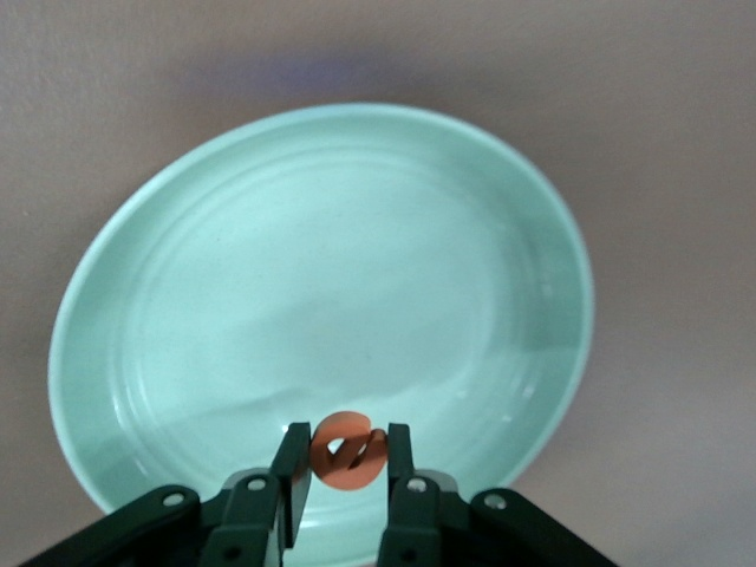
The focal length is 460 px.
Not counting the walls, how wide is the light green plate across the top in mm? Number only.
186

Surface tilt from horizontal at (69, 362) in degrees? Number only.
58

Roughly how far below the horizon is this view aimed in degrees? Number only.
62

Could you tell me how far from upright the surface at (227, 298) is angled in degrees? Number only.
88

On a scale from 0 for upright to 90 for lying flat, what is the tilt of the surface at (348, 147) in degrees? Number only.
51

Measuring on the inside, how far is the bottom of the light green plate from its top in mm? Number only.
24

